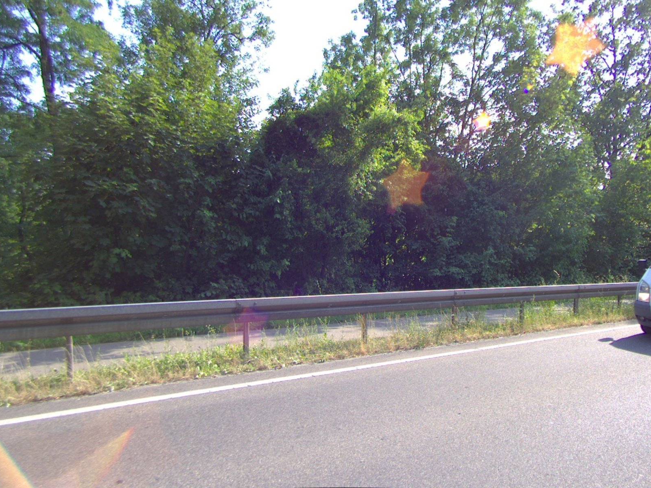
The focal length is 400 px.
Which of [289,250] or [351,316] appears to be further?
[289,250]

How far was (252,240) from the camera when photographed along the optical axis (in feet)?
28.8

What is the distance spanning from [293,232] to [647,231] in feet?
68.8

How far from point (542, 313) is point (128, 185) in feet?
28.8

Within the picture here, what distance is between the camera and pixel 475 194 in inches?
531

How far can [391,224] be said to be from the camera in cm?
1318

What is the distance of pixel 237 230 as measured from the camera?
10528 millimetres

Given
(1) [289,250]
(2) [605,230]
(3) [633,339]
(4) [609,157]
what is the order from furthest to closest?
1. (4) [609,157]
2. (2) [605,230]
3. (1) [289,250]
4. (3) [633,339]

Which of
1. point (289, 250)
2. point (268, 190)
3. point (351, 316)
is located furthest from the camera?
point (289, 250)

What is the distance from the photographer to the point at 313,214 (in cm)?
1103

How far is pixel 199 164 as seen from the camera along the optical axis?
8276 mm

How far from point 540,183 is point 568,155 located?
1267 millimetres

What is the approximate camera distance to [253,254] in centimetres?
998

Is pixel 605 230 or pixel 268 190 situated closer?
pixel 268 190

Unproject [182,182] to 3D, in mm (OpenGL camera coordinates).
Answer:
(-2899, 1203, -8285)

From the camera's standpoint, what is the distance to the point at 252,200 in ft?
30.7

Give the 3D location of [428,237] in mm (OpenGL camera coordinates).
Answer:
(3698, 218, -14262)

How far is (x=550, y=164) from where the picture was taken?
44.4 feet

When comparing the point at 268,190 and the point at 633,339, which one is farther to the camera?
the point at 268,190

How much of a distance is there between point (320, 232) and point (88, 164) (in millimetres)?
5127

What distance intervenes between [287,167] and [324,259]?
241 cm

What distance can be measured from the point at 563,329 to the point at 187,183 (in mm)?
8050

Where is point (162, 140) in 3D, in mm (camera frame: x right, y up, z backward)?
(-3063, 1885, -7721)
